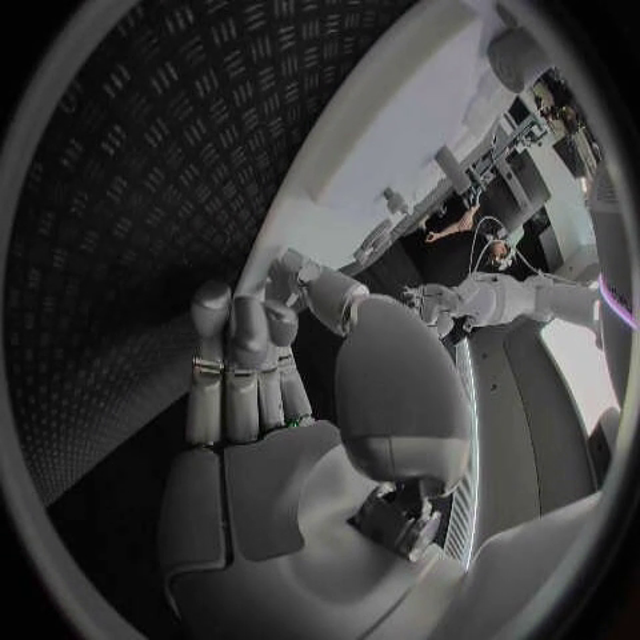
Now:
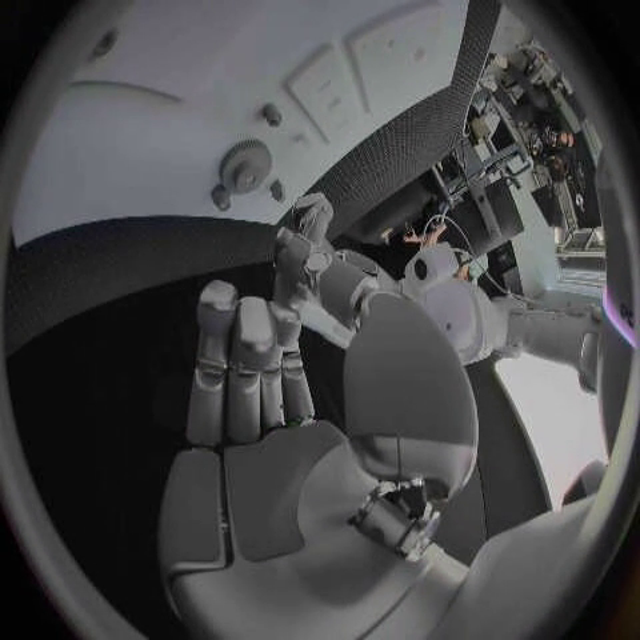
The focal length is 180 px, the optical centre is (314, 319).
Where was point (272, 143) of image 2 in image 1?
[392, 217]
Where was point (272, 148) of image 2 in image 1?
[390, 220]
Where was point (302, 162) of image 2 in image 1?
[398, 218]
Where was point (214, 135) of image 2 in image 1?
[372, 226]
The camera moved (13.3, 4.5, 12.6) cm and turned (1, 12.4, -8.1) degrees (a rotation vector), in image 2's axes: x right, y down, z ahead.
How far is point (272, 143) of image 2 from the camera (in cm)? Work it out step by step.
Same point in image 1: (392, 217)
Lens distortion: too large to triangulate
Depth ≈ 16.4 cm
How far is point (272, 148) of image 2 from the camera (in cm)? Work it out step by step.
Same point in image 1: (390, 220)
Lens distortion: too large to triangulate
Depth ≈ 17.1 cm
